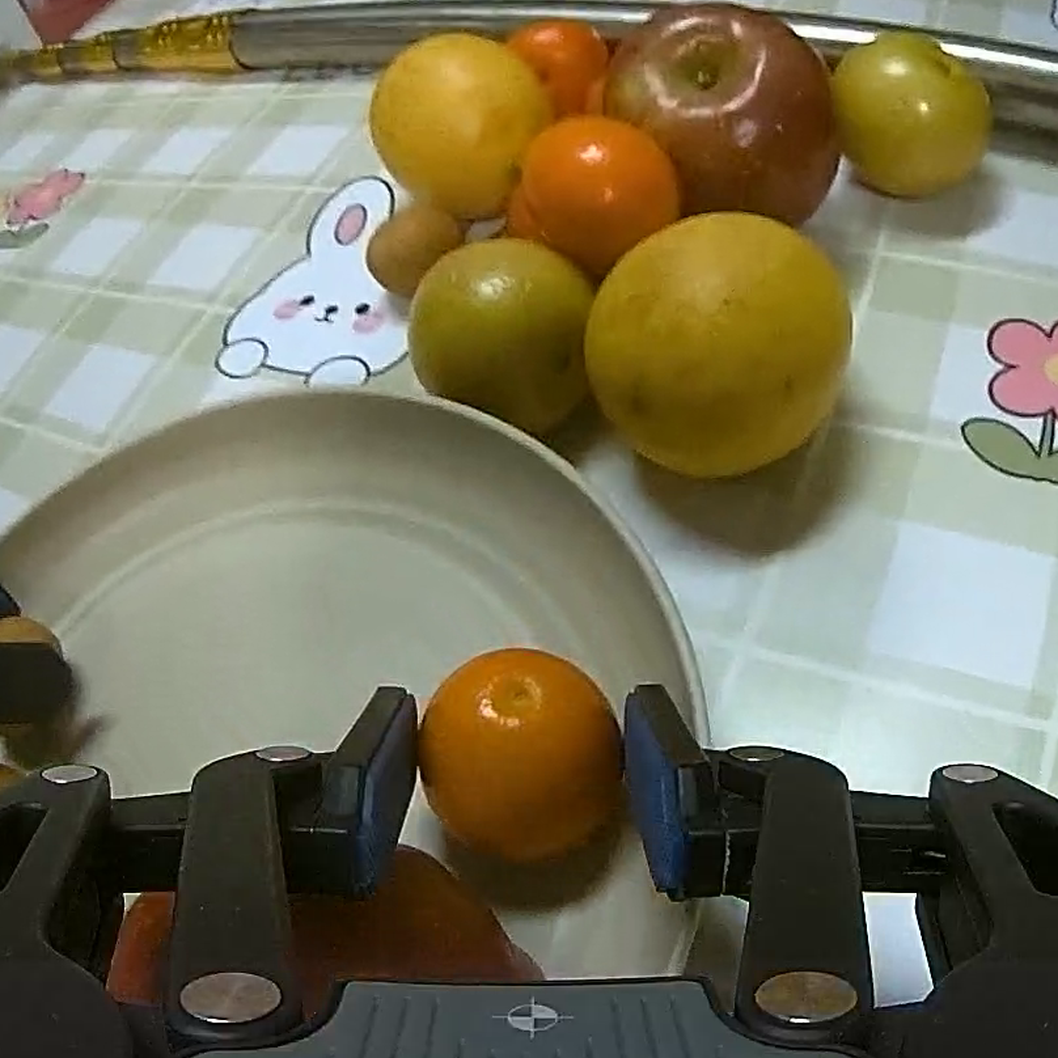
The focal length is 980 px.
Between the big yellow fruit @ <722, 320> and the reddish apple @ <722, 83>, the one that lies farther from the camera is the reddish apple.
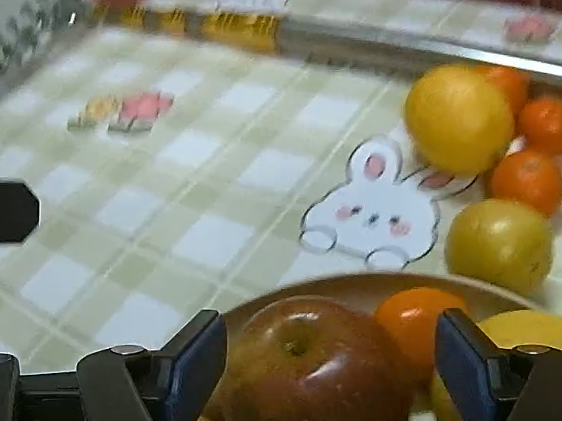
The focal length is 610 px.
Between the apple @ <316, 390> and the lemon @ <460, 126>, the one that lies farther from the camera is the lemon.
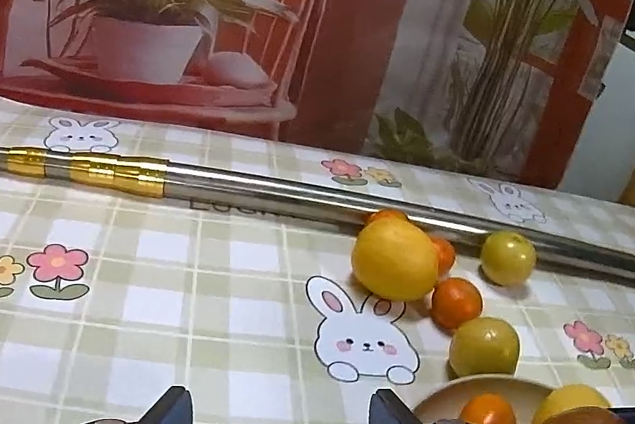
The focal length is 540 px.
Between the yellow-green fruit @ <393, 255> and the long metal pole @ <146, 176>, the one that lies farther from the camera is the long metal pole.
